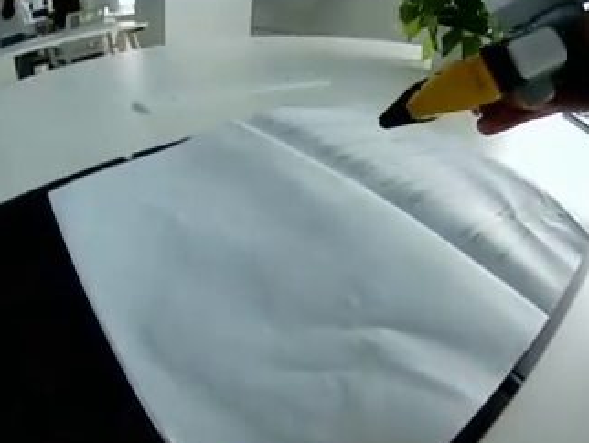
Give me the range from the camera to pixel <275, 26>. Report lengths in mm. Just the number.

3259

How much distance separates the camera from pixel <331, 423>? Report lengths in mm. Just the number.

126

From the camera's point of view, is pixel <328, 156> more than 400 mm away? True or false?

false

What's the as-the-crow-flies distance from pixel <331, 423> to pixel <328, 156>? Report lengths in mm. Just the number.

213

